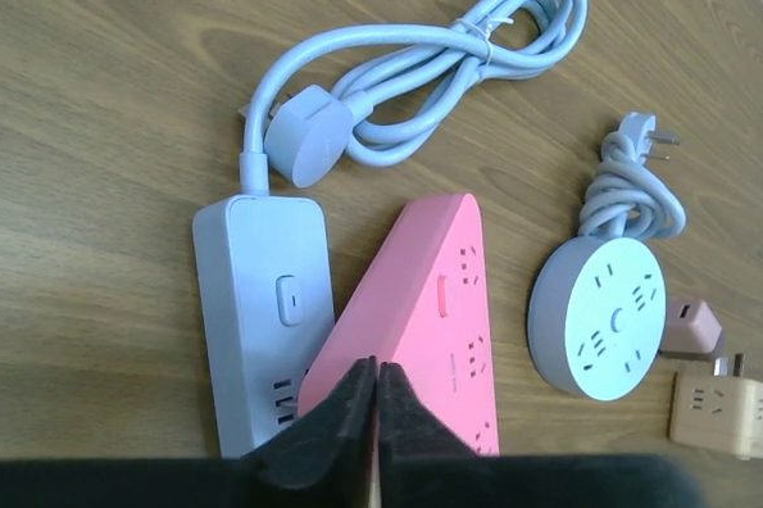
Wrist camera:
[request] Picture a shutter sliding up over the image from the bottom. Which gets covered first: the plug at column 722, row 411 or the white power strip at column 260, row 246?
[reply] The plug
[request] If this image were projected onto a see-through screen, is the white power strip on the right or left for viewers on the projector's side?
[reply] Left
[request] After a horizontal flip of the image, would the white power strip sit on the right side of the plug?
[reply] Yes
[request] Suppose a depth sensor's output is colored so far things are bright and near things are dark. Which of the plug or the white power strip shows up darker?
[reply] The white power strip
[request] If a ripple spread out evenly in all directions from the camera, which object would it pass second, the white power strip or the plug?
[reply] The plug
